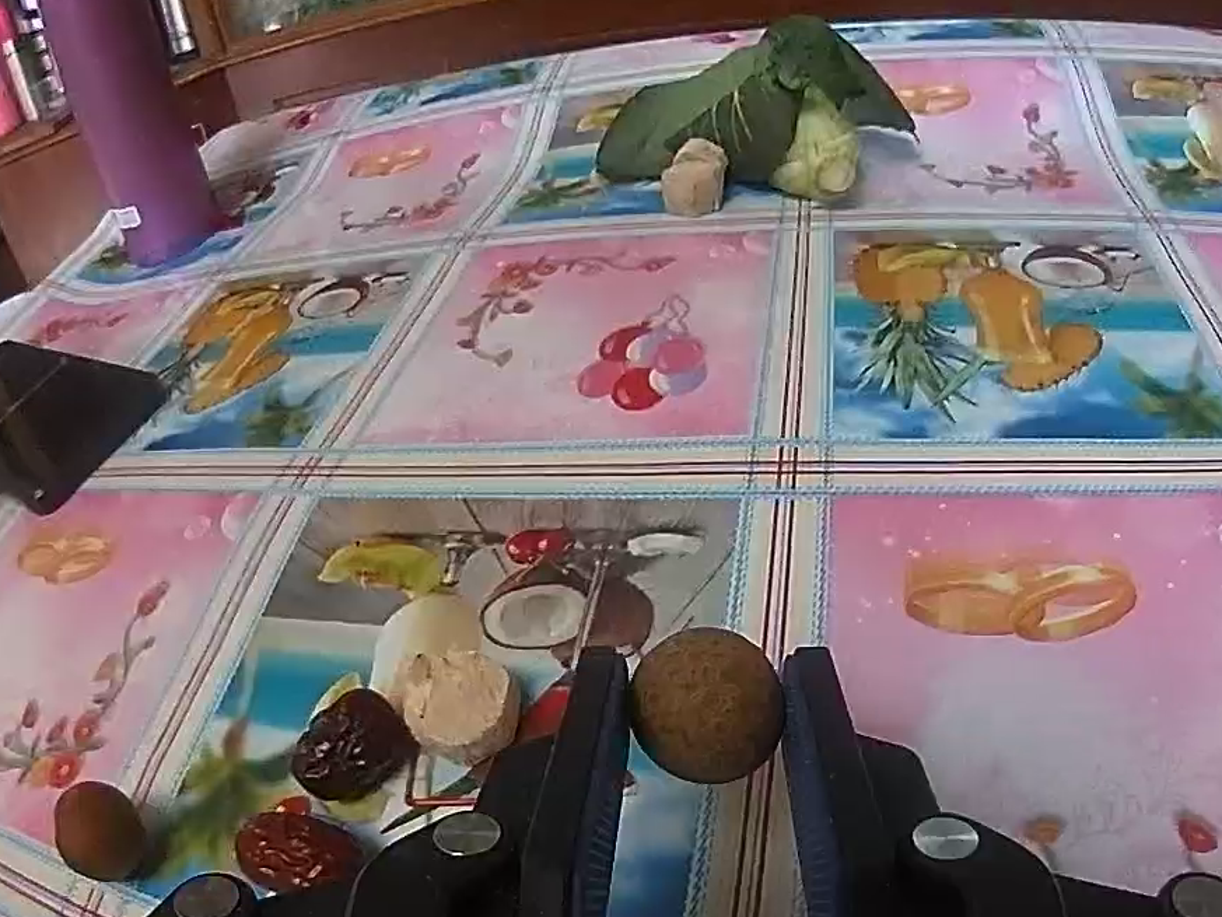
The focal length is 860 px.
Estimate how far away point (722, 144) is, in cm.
35.5
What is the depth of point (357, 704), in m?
0.163
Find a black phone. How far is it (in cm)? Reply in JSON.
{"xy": [28, 416], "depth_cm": 28.7}
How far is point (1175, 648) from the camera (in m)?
0.164
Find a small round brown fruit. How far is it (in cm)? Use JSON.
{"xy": [704, 693], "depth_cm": 11.5}
